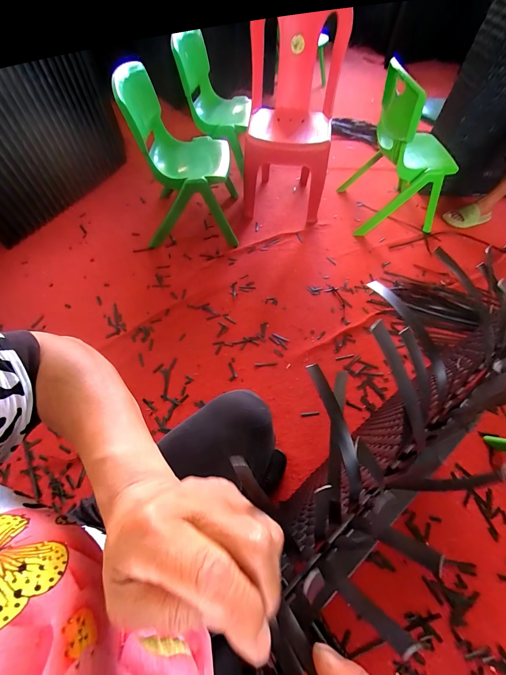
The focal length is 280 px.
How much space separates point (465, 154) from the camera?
1.26 m

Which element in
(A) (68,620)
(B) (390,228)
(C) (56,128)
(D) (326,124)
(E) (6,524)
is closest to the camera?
(A) (68,620)

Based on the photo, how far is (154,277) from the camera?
110.0cm

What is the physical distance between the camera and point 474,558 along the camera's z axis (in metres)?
0.69

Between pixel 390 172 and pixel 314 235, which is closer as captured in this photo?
pixel 314 235

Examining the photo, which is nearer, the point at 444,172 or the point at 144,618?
the point at 144,618

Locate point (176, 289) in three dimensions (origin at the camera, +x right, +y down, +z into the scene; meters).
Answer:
(-0.291, -0.182, 1.079)

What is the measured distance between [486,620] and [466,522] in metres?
0.18

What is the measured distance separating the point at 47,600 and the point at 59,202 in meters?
1.68

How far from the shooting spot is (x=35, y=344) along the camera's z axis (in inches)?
10.04

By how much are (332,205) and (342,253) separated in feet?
1.07

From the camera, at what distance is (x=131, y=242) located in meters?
1.20

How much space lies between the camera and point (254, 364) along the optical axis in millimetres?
932

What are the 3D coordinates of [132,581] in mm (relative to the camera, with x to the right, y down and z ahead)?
(-56, 113, 131)

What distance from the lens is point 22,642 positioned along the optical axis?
0.15 meters

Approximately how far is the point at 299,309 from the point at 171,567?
0.98 metres

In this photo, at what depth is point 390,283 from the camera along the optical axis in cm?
112.5

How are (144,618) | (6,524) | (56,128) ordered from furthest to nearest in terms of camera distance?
1. (56,128)
2. (6,524)
3. (144,618)

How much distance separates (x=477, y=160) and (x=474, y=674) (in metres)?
1.75

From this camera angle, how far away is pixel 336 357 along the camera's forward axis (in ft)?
3.11

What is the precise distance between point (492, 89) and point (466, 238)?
55.6cm

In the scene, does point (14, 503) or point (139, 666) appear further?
point (14, 503)

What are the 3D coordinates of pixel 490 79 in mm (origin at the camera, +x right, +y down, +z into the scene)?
(915, -996, 1088)
